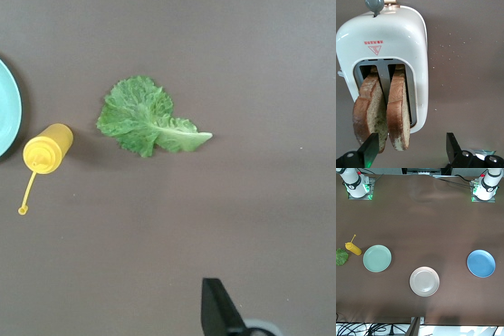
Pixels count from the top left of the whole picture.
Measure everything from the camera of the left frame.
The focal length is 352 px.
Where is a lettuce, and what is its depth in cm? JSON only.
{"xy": [146, 118], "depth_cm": 54.1}
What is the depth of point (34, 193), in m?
0.595
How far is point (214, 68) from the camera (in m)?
0.541
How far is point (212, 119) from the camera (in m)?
0.560
